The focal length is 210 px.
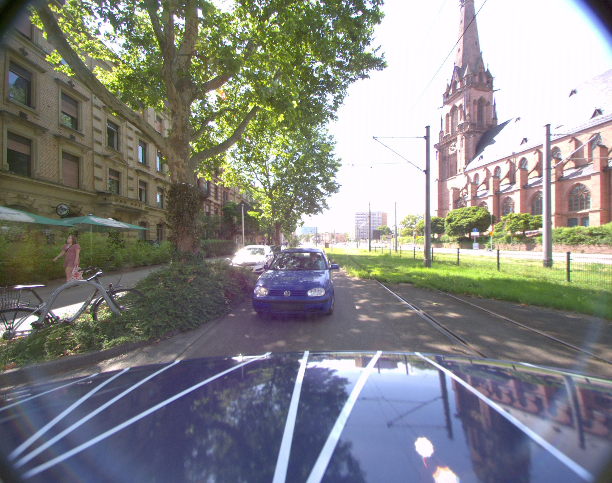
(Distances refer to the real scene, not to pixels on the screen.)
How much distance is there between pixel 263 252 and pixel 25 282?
8.57 metres

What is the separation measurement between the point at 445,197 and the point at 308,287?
7750cm

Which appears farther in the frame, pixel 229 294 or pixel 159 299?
pixel 229 294

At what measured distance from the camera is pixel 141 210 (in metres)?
18.4

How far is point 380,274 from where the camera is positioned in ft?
33.6

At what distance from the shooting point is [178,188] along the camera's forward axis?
5.83m

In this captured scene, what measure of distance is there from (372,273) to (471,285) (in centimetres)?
438

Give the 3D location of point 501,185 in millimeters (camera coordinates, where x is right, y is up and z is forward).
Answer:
(45021, 13449, 49753)

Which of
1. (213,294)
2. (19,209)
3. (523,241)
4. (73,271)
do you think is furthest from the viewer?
(523,241)

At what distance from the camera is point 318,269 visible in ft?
19.5

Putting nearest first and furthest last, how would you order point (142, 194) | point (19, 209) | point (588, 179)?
point (19, 209), point (142, 194), point (588, 179)

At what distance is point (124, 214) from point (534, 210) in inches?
2483

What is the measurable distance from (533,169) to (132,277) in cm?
6455

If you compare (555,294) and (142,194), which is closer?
(555,294)

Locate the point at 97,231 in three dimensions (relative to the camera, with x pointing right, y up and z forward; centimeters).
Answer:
(-1391, 80, 1429)

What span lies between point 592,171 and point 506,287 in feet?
153

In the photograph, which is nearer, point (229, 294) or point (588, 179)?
point (229, 294)

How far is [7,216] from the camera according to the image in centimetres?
827

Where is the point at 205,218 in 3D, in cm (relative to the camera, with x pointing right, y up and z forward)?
(-1234, 314, 2601)

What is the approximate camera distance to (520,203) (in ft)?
137

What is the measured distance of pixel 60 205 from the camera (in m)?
13.3

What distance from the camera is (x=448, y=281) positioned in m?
7.65

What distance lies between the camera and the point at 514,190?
1718 inches
